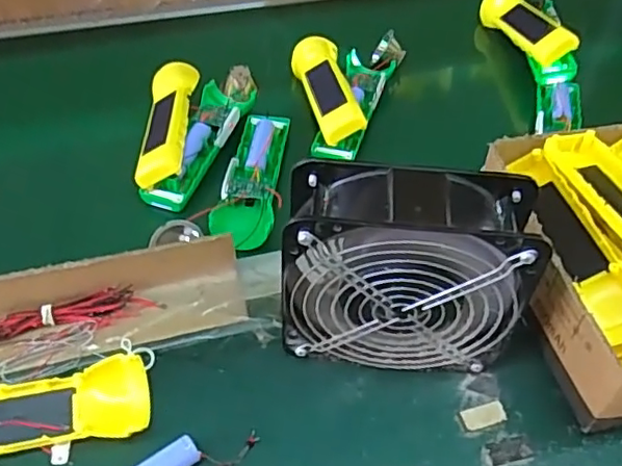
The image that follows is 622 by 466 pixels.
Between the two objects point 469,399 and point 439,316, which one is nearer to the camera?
point 439,316

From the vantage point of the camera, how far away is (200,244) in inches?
18.41

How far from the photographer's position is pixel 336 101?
608 millimetres

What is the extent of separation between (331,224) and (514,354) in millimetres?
194

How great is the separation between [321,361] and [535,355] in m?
0.155

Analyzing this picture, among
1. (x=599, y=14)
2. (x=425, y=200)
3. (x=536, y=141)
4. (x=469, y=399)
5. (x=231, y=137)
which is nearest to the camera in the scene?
(x=425, y=200)

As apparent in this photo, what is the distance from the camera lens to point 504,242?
1.124 feet

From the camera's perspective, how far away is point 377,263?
36.5 centimetres

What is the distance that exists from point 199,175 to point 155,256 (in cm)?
13.1

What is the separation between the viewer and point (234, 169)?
56.8cm

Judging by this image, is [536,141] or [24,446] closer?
[24,446]

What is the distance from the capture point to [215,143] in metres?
0.590

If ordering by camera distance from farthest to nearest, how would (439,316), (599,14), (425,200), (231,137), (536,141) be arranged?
1. (599,14)
2. (231,137)
3. (536,141)
4. (439,316)
5. (425,200)

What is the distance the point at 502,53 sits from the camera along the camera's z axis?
786mm

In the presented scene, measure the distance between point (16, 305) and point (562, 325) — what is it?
0.381 metres

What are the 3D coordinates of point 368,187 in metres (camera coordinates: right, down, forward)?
(0.035, -0.027, 0.378)

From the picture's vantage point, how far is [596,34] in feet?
3.388

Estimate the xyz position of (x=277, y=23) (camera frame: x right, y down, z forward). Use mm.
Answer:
(-48, -296, 879)

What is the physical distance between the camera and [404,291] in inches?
14.87

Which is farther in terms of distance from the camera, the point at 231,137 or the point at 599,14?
the point at 599,14

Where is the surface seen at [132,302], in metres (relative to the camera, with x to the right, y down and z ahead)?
(-0.134, 0.052, 0.468)

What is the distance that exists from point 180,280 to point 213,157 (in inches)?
5.84

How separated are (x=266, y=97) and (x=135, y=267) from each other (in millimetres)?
510
